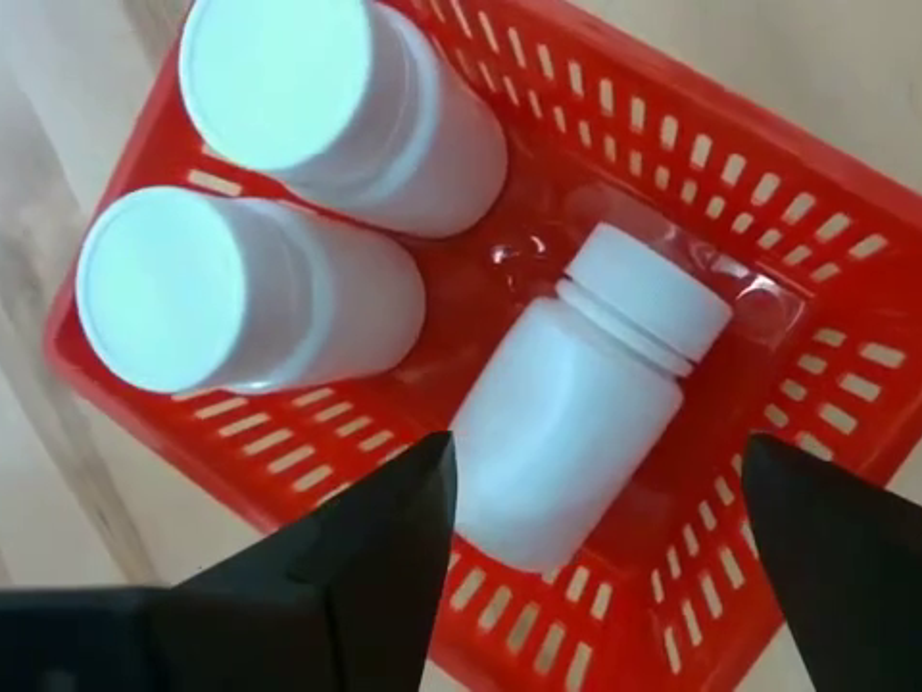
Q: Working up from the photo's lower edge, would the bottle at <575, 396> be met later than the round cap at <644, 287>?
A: No
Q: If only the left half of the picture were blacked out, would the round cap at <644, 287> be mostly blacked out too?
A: No
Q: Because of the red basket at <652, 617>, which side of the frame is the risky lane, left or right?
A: Right
